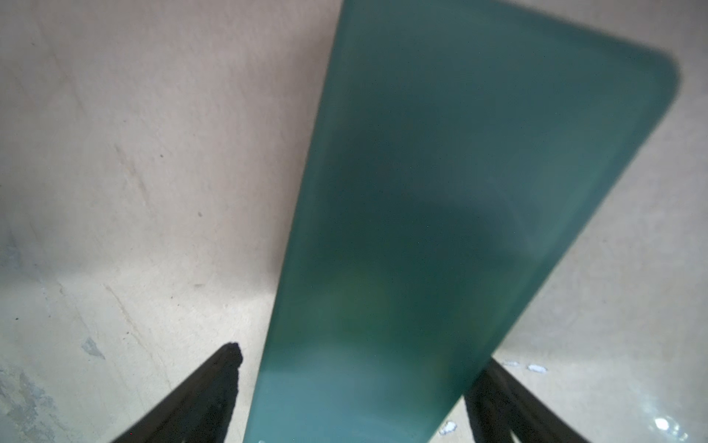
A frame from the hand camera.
Query: Guess how far pixel column 151, row 324 is from the lens. [millimeters]
Result: 145
Query: Guess how far pixel column 182, row 141 is from the lens. [millimeters]
Result: 102
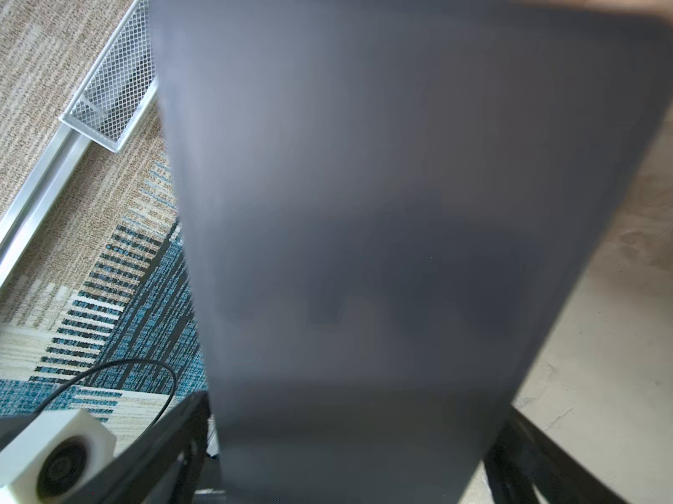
Query: Guess how far pixel column 458, row 476 is from the lens. [millimeters]
Result: 85
Query: Guess how far pixel column 639, row 437 is from the lens. [millimeters]
Result: 210
